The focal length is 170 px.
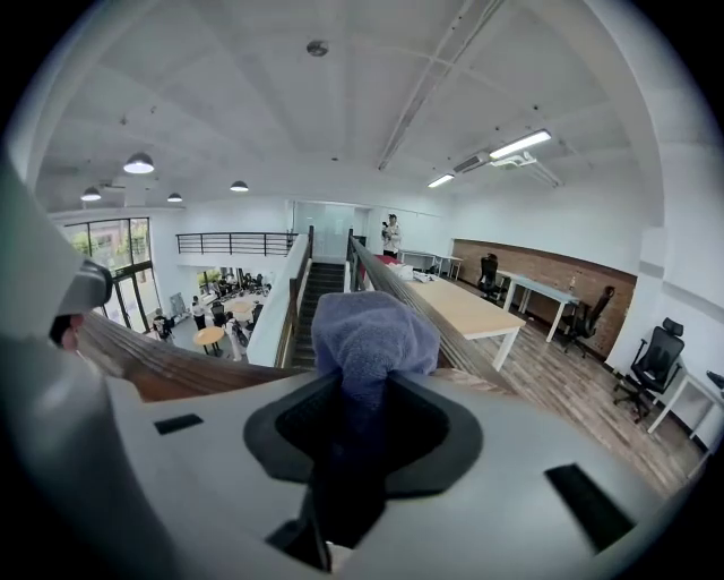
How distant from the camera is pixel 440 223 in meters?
6.067

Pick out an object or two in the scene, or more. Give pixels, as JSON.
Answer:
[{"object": "bunched blue-grey terry cloth", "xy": [373, 335]}]

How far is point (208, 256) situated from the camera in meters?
5.765

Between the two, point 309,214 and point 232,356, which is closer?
point 232,356

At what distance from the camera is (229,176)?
15.581ft

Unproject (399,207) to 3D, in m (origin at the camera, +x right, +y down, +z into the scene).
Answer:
(1.374, -2.871, 5.854)

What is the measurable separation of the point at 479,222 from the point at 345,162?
191.68 inches

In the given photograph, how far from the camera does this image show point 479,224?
4596mm

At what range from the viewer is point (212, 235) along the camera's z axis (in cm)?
559.3

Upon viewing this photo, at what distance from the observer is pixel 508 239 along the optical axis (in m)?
3.572

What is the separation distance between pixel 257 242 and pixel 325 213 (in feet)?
10.722

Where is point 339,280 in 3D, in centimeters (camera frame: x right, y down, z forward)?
(-75.4, -21.1, 575.0)

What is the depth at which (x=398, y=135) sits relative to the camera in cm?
304.4

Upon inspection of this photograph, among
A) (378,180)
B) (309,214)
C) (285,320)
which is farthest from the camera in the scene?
(309,214)

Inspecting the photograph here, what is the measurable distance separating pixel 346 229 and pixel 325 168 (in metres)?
2.948

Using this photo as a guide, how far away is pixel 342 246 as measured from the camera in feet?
25.759

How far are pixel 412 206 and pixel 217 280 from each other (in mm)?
11940

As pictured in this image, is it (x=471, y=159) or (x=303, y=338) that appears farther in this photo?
(x=303, y=338)
